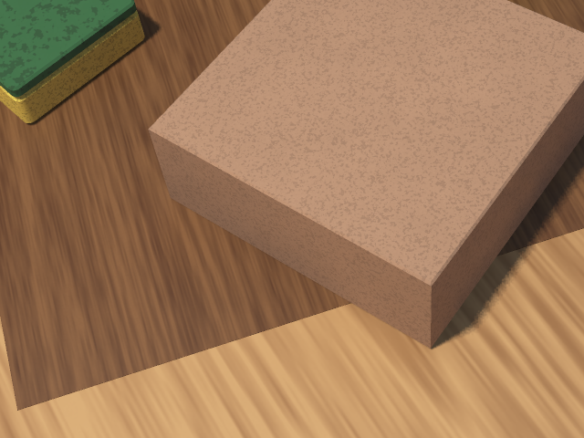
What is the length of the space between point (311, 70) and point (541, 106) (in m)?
0.084

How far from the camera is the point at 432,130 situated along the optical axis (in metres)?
0.392

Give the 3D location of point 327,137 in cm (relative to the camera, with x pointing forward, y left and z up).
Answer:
(39.5, -1.2, 2.9)

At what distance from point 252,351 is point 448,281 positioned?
0.077 meters

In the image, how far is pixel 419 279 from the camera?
36.0cm

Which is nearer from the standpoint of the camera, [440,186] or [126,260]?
[440,186]

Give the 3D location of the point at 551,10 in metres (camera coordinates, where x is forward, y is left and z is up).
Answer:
(0.478, -0.111, 0.089)

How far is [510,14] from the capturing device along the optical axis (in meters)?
0.418

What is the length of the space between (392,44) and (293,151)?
0.197 feet

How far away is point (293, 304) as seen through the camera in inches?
16.18

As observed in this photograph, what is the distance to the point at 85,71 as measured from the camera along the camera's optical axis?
473 millimetres

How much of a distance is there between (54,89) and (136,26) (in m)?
0.045

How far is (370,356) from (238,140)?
0.294 feet

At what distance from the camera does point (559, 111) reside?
392 mm

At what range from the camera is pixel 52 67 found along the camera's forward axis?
1.501 ft

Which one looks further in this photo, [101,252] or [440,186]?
[101,252]

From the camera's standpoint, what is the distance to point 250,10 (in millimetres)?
495

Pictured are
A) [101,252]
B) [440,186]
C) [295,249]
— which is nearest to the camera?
[440,186]

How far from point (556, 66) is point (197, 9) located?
0.171 metres

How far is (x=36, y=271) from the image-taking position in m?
0.430

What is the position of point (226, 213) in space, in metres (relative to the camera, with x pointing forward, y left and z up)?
(0.419, 0.024, 0.002)

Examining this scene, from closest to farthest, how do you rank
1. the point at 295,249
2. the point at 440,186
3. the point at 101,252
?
the point at 440,186, the point at 295,249, the point at 101,252
